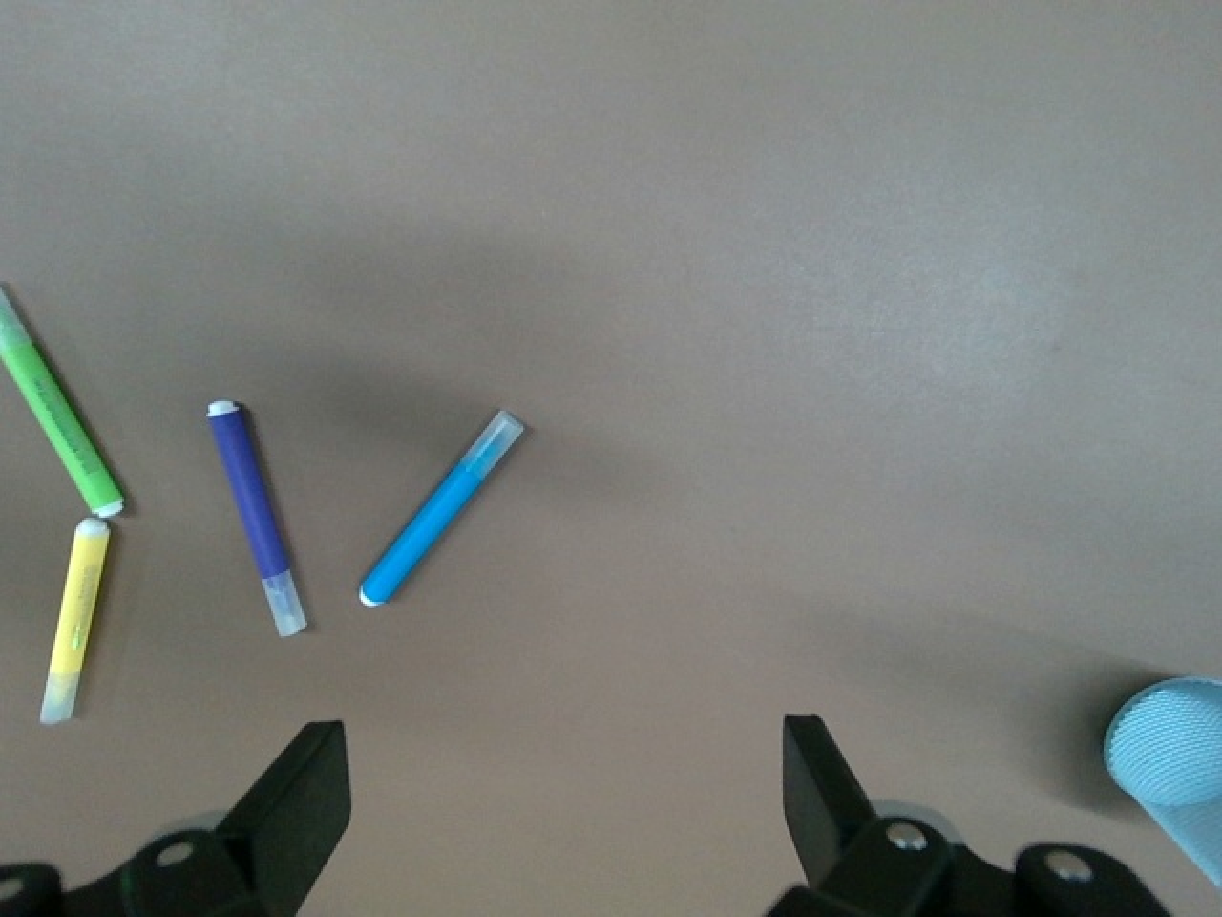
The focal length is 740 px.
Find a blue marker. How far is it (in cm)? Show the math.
Location: (461, 486)
Edges: (365, 604), (514, 417)
Size in the image = sqrt((514 - 365)^2 + (604 - 417)^2) = 239 px
Physical size: about 13.3 cm
Distance from the camera = focal length * physical size / size in the image = 740 * 13.3 / 239 = 41.2 cm
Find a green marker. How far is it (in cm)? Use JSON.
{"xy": [20, 352], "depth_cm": 37.7}
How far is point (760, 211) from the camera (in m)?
0.352
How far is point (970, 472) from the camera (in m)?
0.379
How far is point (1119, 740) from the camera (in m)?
0.400
